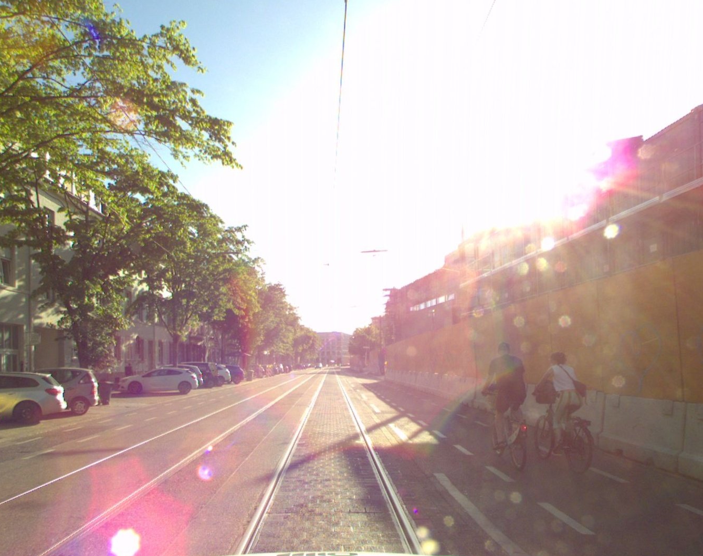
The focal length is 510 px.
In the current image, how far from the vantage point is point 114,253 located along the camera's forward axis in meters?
23.2

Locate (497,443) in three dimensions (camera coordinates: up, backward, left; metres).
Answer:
(-2.76, -8.47, -2.41)

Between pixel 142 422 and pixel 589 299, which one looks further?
pixel 142 422

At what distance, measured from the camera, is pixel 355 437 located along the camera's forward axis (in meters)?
10.0

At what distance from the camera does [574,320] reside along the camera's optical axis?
10572mm

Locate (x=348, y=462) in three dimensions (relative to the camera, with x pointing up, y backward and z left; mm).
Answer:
(-2779, -7483, 68)

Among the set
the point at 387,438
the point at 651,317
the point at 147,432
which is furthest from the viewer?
the point at 147,432

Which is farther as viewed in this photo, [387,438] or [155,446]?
[387,438]

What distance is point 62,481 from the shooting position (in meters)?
6.11

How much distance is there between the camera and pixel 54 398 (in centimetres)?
1405

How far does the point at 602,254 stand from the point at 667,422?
47.2 feet

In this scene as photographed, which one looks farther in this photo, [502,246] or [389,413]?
[502,246]

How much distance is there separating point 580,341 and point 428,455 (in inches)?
164

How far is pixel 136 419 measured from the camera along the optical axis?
48.0ft

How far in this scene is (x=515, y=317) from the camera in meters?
13.7

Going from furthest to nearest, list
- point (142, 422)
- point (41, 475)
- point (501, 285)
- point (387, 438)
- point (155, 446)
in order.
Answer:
point (501, 285), point (142, 422), point (387, 438), point (155, 446), point (41, 475)

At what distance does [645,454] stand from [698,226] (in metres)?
11.1

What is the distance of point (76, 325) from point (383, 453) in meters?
14.7

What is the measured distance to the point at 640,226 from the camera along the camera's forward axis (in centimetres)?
1893

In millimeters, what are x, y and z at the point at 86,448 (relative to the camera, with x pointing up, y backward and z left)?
(-3242, -9117, 5169)

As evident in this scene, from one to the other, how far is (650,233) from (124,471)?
711 inches

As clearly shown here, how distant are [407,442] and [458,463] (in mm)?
1873

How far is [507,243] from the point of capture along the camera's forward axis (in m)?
29.2
